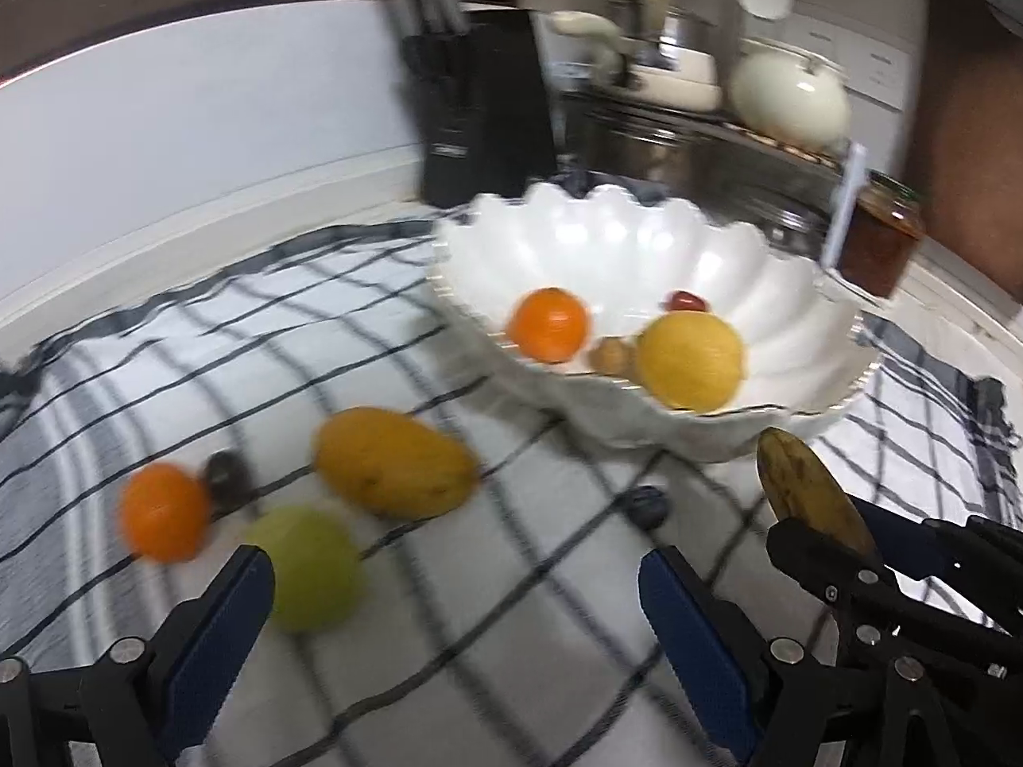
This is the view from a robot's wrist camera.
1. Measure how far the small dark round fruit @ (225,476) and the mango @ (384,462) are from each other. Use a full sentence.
The small dark round fruit @ (225,476) and the mango @ (384,462) sit about 7.8 cm from each other.
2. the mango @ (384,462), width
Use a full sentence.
The mango @ (384,462) is roughly 4.5 cm across.
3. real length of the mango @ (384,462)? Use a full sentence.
Measured along its longest side, the mango @ (384,462) is about 7.3 cm.
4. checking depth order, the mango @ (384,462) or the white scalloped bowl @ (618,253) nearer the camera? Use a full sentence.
The nearer to the camera, of the mango @ (384,462) and the white scalloped bowl @ (618,253), is the mango.
